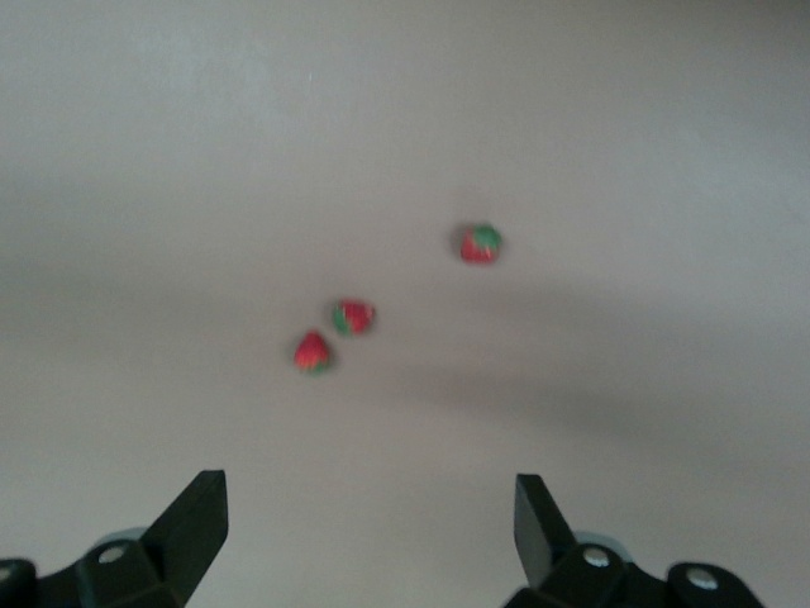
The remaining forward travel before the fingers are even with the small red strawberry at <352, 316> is 266 mm.
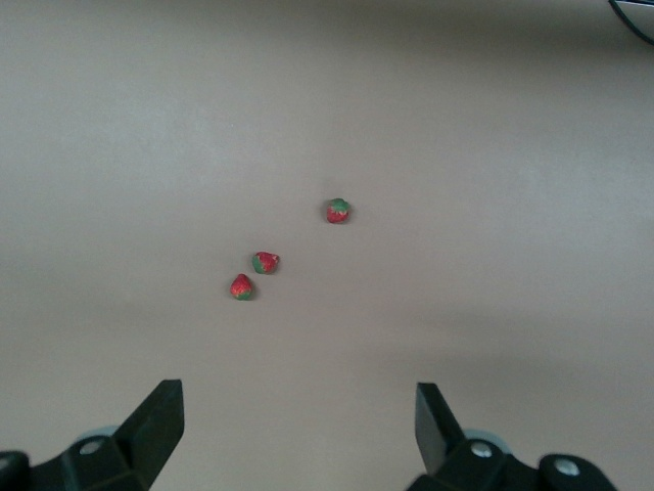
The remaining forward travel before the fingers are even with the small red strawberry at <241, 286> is 399 mm.
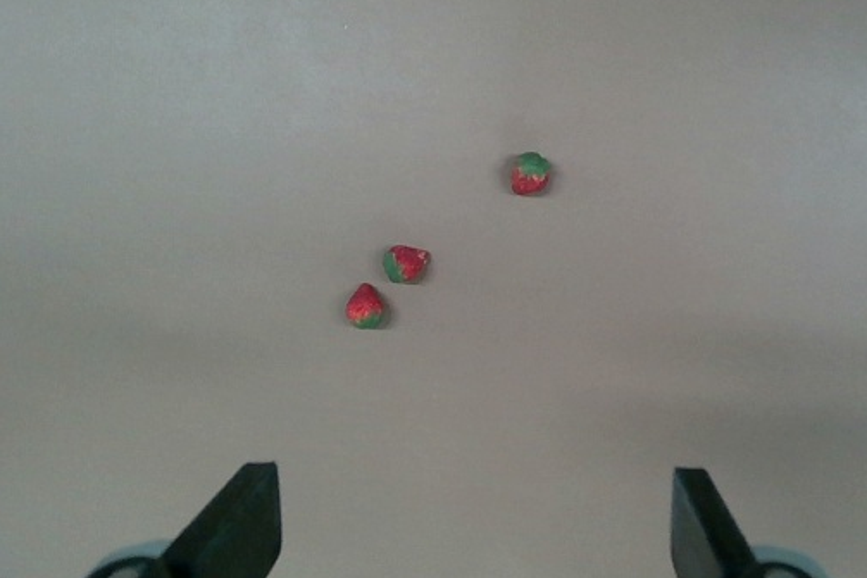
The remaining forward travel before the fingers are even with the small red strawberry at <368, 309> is 387 mm.
